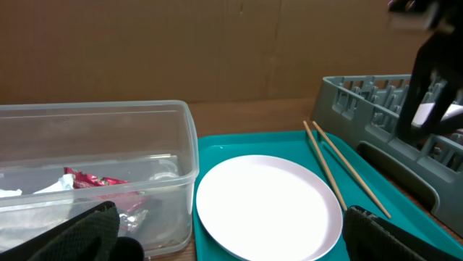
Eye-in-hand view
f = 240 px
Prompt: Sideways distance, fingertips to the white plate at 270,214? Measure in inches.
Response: Best guess: 2.0 in to the right.

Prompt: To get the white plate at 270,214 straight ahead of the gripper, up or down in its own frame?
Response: Move the gripper down.

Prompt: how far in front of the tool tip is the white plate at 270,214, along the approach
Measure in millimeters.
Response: Roughly 157 mm ahead of the tips.

